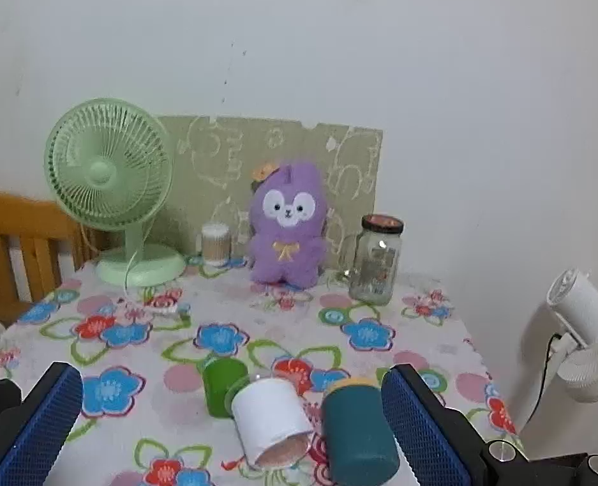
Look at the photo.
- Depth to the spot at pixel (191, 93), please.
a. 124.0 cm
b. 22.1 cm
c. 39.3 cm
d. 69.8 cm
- d
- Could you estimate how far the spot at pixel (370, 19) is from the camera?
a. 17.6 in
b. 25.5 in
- b
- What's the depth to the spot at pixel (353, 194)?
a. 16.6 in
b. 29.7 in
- b
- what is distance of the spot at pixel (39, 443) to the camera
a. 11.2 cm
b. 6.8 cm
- b
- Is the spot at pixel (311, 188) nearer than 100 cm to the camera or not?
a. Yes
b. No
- a
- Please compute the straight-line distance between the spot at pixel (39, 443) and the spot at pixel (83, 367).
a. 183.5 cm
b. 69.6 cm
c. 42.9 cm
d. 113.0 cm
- c
